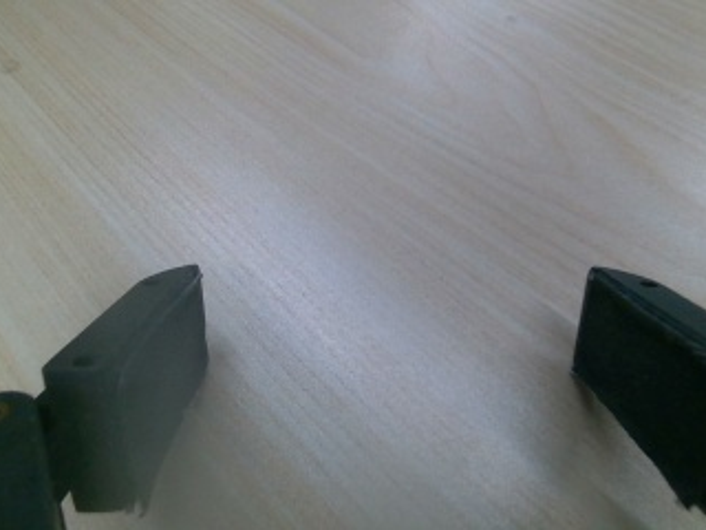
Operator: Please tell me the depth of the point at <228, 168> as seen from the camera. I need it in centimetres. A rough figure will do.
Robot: The point at <228, 168> lies at roughly 13 centimetres from the camera.
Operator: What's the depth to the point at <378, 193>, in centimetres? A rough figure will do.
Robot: The point at <378, 193> appears at a camera distance of 12 centimetres.
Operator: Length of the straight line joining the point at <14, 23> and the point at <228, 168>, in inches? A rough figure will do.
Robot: The Euclidean distance from the point at <14, 23> to the point at <228, 168> measures 4 inches.
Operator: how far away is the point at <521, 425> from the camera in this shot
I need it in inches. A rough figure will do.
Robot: The z-distance from the camera to the point at <521, 425> is 4 inches.
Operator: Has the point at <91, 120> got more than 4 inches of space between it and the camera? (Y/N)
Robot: Y
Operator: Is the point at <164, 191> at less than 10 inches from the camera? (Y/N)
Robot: Y
